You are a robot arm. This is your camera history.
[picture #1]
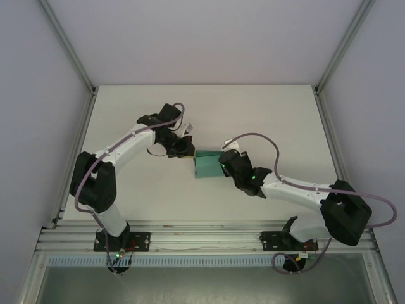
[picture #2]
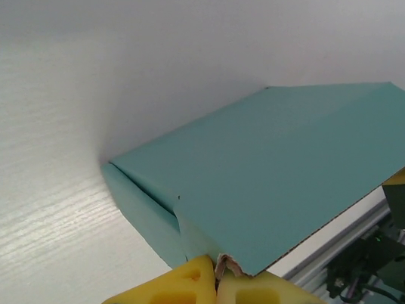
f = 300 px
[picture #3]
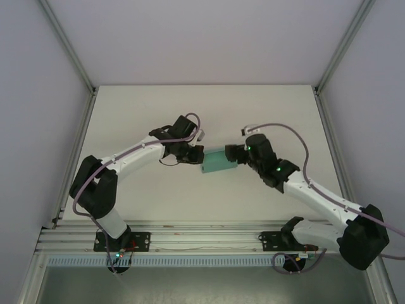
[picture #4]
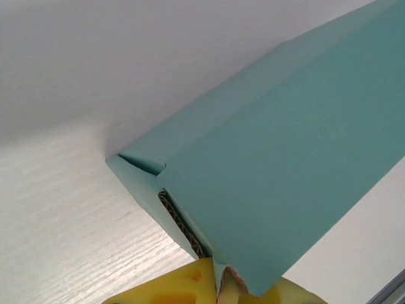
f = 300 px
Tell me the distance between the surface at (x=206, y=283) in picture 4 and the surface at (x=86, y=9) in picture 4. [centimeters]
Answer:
The Euclidean distance from the surface at (x=206, y=283) in picture 4 to the surface at (x=86, y=9) in picture 4 measures 15.0 centimetres.
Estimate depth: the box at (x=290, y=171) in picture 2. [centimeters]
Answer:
The depth of the box at (x=290, y=171) in picture 2 is 10.1 centimetres.
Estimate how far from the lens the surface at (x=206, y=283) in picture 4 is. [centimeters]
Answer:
By my estimate, the surface at (x=206, y=283) in picture 4 is 7.2 centimetres from the camera.
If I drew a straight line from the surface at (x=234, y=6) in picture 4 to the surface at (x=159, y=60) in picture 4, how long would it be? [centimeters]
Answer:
Measured point to point, the surface at (x=234, y=6) in picture 4 and the surface at (x=159, y=60) in picture 4 are 6.4 centimetres apart.
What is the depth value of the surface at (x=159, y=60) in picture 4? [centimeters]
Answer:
The range from the camera to the surface at (x=159, y=60) in picture 4 is 17.6 centimetres.
